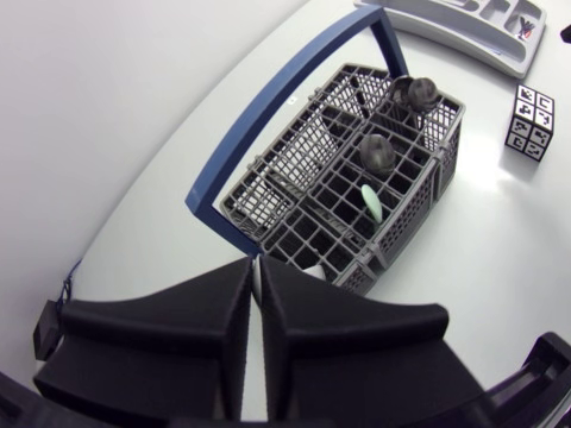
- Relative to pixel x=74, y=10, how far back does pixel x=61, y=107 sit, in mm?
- About 107 millimeters.
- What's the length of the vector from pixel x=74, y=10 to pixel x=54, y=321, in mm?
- It comes to 834 millimeters.
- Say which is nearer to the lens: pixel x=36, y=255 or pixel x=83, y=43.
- Pixel x=83, y=43 sits closer.
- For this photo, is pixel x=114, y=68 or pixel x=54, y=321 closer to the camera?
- Should be pixel x=114, y=68.
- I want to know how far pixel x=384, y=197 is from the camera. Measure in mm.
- 200 millimeters, roughly.
